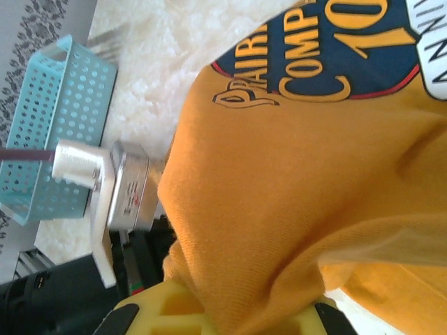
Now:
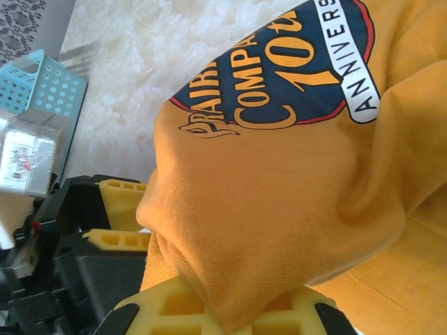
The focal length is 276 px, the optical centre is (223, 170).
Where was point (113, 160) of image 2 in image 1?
[147, 153]
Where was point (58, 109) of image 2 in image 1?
[88, 99]
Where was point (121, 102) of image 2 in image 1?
[154, 90]
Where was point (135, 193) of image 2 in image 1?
hidden
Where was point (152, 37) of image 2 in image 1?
[186, 15]
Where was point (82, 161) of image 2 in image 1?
hidden
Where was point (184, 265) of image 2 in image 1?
moved
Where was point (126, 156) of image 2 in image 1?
[161, 149]
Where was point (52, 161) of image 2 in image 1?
moved
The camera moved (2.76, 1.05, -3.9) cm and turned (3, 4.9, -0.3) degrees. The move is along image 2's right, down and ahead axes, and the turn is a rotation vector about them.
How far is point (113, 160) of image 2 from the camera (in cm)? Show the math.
Match in image 1: (147, 153)
Lens distortion: small
Without the rotation = (147, 153) rotated by (-3, -4.9, 0.3) degrees = (121, 167)
Shift in x = 121 - 113 = 8 px, too small to triangulate
Depth ≈ 40.8 cm
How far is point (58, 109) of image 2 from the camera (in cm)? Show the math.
Match in image 1: (88, 99)
Lens distortion: small
Without the rotation = (88, 99) rotated by (-3, -4.9, 0.3) degrees = (60, 110)
Shift in x = 60 - 58 = 2 px, too small to triangulate
Depth ≈ 46.0 cm
